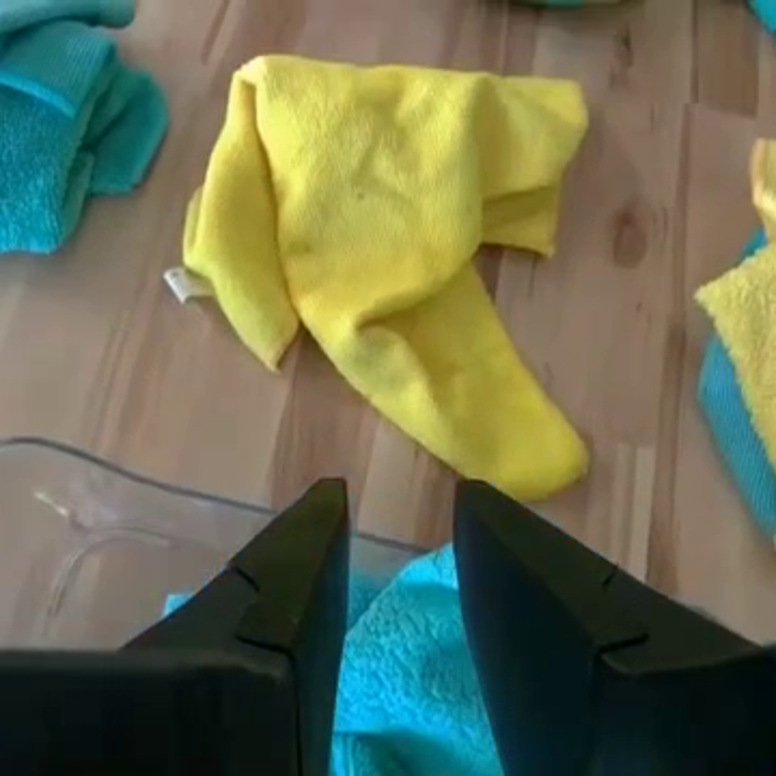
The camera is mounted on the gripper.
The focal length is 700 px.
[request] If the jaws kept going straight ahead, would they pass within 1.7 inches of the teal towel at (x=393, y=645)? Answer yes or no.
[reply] no
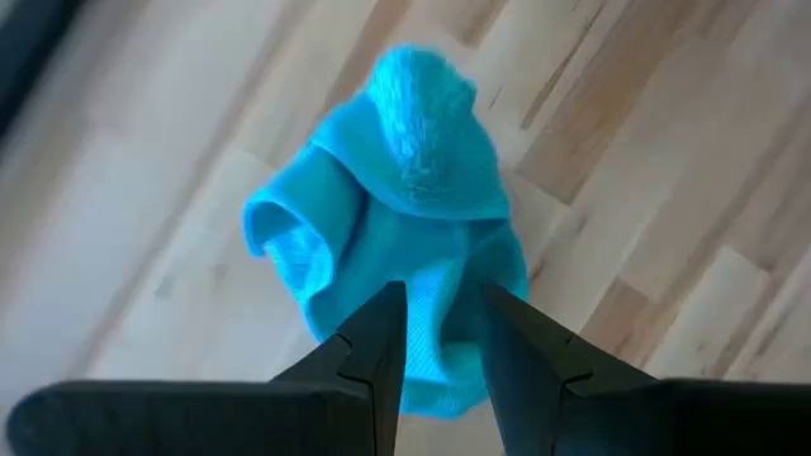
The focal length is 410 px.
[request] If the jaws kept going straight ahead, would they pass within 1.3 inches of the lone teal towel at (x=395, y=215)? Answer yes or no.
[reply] yes
